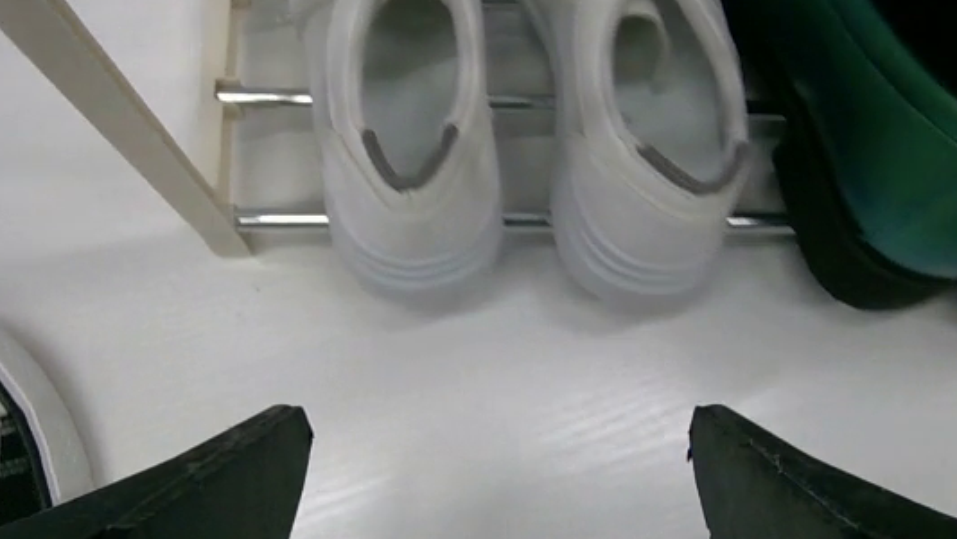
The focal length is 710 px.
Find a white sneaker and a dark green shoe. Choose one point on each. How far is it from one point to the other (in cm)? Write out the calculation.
White sneaker: at (654, 167), depth ≈ 22.9 cm
Dark green shoe: at (938, 150), depth ≈ 23.9 cm
Gap across the image ≈ 10.0 cm
Depth gap = 23.9 - 22.9 = 1.0 cm
Distance = √(gap across the image² + depth gap²) = √(10.0² + 1.0²) = 10.0 cm
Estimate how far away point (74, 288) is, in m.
0.306
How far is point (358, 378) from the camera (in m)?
0.311
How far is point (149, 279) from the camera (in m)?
0.311
